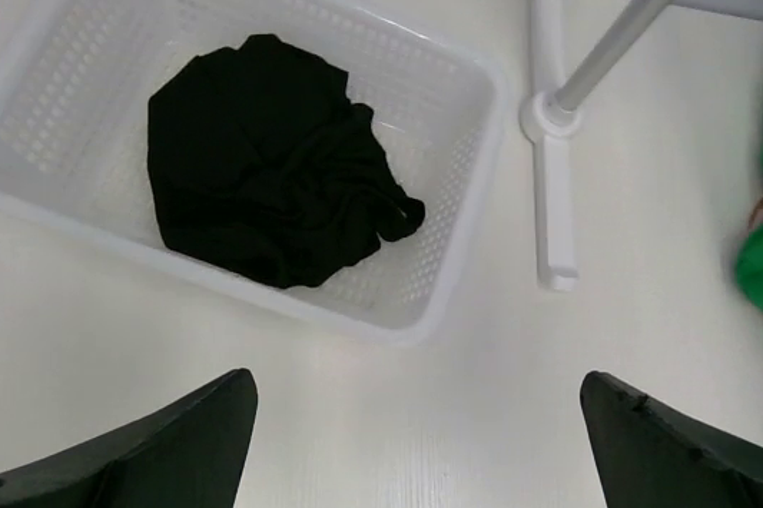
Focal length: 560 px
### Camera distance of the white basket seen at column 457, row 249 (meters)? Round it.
0.42 meters.

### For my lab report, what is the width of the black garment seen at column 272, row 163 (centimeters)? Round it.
21 centimeters.

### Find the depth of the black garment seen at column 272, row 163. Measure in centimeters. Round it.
45 centimeters.

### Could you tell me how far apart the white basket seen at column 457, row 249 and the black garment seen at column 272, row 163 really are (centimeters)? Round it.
17 centimeters.

